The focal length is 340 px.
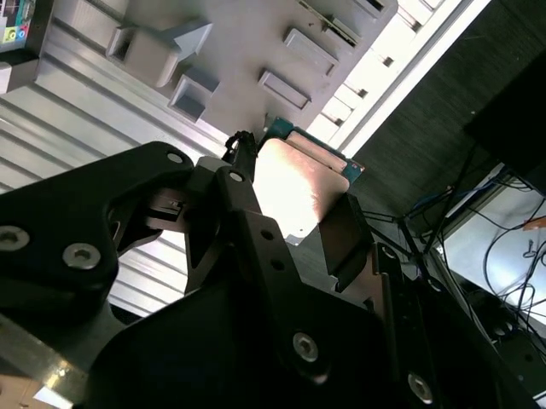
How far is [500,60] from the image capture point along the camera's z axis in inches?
43.13

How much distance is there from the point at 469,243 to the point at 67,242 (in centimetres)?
153.2

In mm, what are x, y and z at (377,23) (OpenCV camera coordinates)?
(101, -171, 321)

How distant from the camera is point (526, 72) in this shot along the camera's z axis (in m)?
1.101

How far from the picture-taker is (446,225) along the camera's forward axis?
4.313 ft

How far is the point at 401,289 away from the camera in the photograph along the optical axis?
0.323 feet

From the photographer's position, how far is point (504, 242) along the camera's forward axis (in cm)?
133.6

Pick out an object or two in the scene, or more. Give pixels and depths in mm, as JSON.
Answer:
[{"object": "cpu", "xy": [299, 184], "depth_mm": 151}]

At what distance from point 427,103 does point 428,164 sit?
0.804ft

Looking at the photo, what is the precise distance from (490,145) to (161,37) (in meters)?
1.188

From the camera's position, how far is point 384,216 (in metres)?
1.337

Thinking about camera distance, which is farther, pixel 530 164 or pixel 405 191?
pixel 405 191

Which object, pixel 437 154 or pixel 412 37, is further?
pixel 437 154

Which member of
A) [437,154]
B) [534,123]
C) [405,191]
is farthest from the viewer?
[405,191]

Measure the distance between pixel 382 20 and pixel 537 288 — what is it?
1662 mm

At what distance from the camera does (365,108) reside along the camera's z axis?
0.374m

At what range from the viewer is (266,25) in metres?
0.328

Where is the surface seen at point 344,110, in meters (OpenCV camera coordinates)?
(0.081, -0.102, 0.376)
